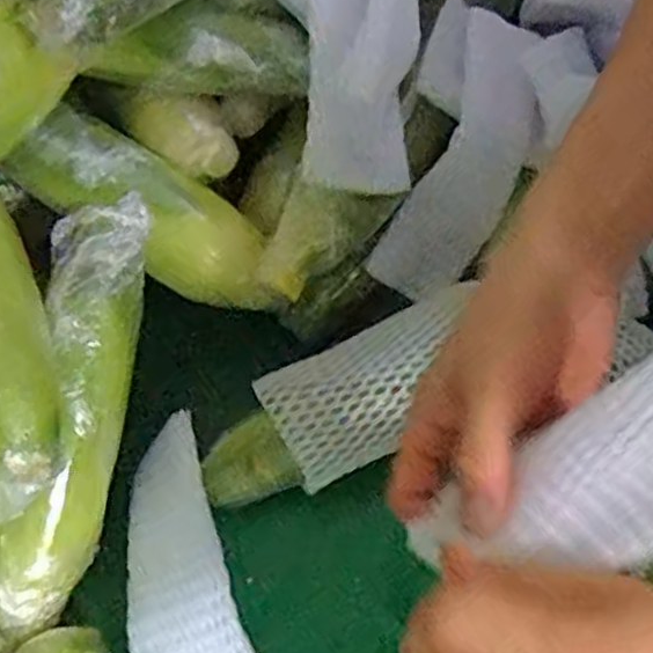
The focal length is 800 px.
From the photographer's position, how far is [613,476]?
0.834ft

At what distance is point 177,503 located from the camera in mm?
440

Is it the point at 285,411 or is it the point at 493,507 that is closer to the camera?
the point at 493,507

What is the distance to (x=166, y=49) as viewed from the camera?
1.520 feet

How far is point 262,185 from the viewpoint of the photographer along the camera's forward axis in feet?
1.77

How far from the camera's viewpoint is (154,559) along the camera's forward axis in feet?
1.39

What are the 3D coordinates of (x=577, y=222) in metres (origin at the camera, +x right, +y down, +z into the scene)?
(0.100, -0.041, 0.315)

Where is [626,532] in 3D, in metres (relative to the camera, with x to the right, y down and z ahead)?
(0.101, 0.069, 0.260)

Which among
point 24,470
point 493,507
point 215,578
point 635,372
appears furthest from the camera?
point 215,578

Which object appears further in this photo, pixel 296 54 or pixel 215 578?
pixel 296 54

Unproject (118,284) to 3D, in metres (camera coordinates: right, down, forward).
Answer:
(-0.112, -0.022, 0.442)

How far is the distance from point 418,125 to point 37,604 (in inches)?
13.17

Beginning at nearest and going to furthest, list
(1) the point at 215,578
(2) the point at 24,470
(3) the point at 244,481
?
1. (2) the point at 24,470
2. (1) the point at 215,578
3. (3) the point at 244,481

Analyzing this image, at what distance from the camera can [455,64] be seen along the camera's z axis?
465mm

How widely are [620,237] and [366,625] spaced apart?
264 mm

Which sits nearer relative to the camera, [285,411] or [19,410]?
[19,410]

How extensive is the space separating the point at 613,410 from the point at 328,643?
0.27m

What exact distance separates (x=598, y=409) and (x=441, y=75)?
27.5cm

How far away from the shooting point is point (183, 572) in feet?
1.35

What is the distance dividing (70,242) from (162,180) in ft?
0.22

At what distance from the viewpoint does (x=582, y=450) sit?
25.5cm

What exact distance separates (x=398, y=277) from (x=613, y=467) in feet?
0.91

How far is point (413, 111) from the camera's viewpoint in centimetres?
46.7
